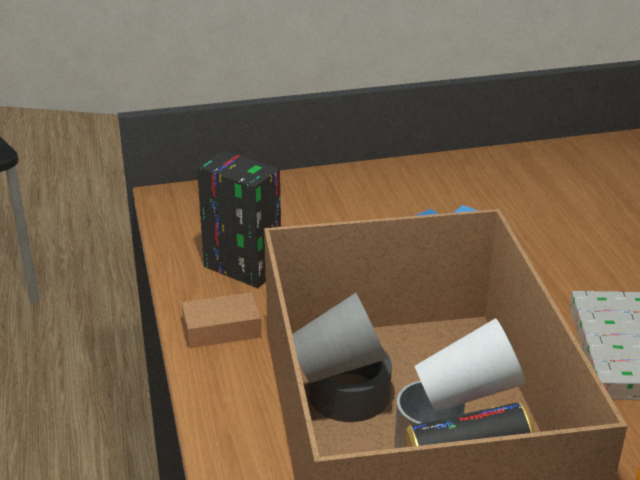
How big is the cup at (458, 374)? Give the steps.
Actual size ≈ 10.1 cm
Endpoints: (425, 390), (512, 350)
Size in the image = √((512 − 425)² + (390 − 350)²) = 96 px
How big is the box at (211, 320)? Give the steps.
Actual size ≈ 9.7 cm
Endpoints: (184, 325), (259, 314)
Size in the image = √((259 − 184)² + (325 − 314)²) = 76 px
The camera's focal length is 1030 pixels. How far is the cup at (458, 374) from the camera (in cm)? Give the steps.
Depth = focal length × actual size / size in the image = 1030 × 10.1 / 96 = 108.4 cm
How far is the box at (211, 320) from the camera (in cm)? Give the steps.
Depth = focal length × actual size / size in the image = 1030 × 9.7 / 76 = 131.5 cm
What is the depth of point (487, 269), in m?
1.35
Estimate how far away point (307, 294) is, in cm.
132.5
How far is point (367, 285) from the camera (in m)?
1.33
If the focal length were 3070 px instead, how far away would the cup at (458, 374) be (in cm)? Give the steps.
Depth = focal length × actual size / size in the image = 3070 × 10.1 / 96 = 323.0 cm
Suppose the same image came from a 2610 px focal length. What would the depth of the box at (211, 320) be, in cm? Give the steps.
Depth = focal length × actual size / size in the image = 2610 × 9.7 / 76 = 333.1 cm
